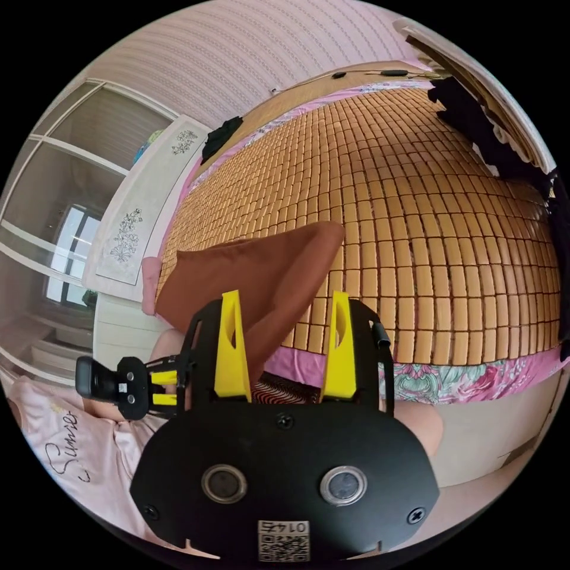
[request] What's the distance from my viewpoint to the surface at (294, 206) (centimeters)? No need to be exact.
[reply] Approx. 35 centimeters.
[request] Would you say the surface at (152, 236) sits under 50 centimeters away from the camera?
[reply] No.
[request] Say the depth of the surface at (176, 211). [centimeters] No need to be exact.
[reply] Approx. 113 centimeters.
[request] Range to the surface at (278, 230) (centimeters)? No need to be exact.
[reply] Approx. 37 centimeters.
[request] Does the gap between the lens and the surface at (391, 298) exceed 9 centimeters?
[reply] Yes.
